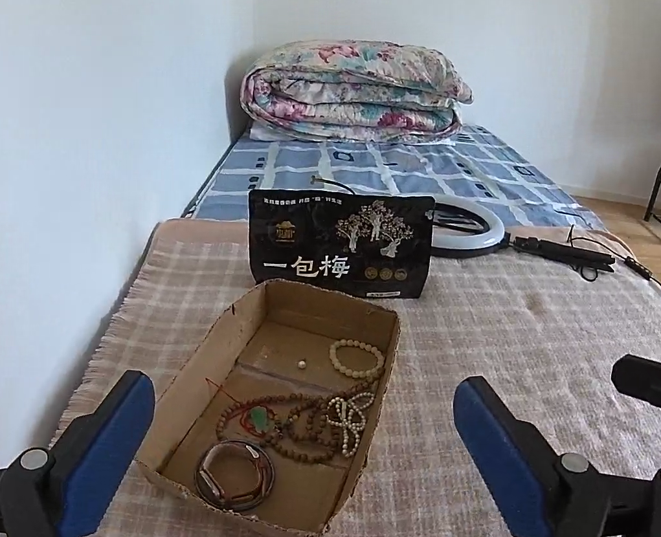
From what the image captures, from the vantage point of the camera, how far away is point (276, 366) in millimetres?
419

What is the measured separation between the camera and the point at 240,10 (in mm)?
1183

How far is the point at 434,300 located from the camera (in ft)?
1.787

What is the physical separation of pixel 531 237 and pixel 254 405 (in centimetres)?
61.1

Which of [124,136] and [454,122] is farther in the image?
[454,122]

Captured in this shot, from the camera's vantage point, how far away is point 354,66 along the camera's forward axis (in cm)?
109.3

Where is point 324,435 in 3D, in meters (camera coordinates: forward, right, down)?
(0.354, -0.004, 0.157)

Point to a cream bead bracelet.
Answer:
(356,355)

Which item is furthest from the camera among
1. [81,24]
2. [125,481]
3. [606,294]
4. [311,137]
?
[311,137]

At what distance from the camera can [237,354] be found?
0.425 metres

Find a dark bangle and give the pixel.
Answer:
(237,474)

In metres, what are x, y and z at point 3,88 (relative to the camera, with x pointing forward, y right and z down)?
(0.242, -0.292, -0.165)

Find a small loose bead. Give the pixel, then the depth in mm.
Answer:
(301,365), 419 mm

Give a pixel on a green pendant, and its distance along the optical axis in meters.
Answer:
(259, 418), 0.361 meters

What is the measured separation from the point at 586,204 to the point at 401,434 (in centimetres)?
199.4

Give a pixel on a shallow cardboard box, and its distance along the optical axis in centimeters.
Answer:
[195,371], 35.2 centimeters

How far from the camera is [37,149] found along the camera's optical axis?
315 millimetres

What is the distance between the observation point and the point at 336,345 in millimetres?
448

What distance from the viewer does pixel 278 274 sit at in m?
0.520

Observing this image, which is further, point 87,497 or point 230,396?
point 230,396

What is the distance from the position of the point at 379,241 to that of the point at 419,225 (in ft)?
0.180

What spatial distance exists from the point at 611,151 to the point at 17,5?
239.3 centimetres

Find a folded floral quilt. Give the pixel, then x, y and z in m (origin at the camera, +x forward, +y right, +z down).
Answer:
(353, 89), at (1.161, 0.078, -0.558)
